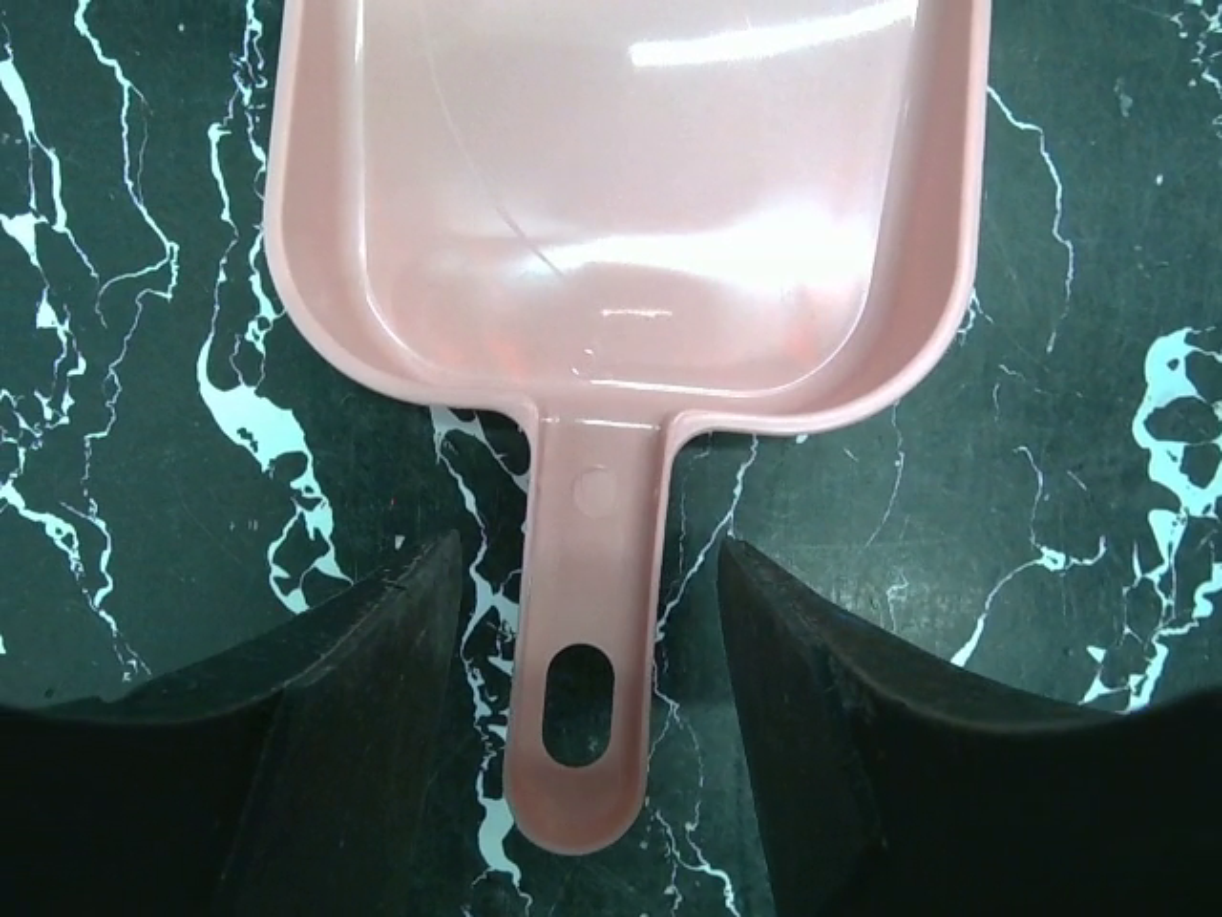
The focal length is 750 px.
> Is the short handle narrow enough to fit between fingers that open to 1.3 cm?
no
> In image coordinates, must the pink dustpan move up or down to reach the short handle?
down
